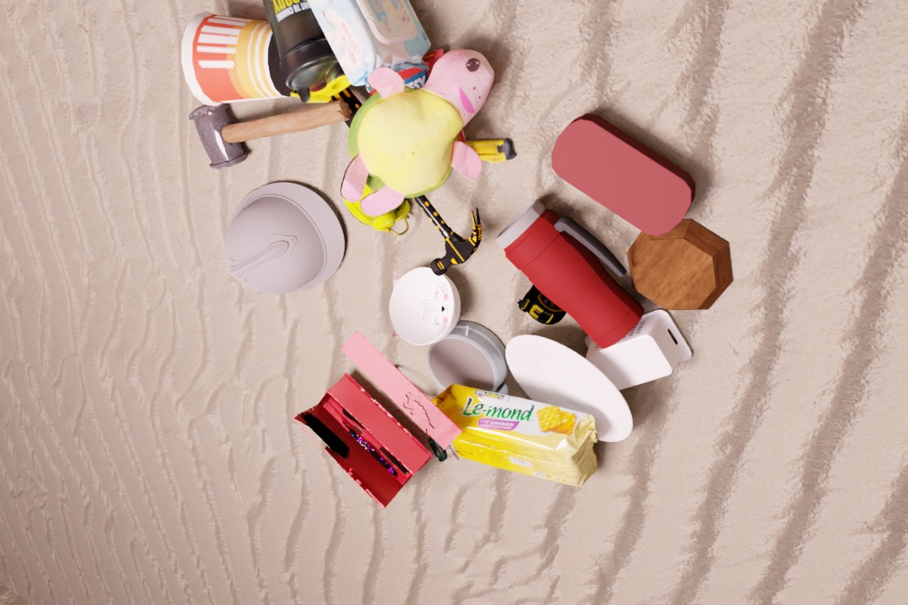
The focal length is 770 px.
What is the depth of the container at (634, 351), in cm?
102.8
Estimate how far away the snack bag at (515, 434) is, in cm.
114.6
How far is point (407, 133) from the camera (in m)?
0.886
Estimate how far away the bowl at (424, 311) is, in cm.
113.8
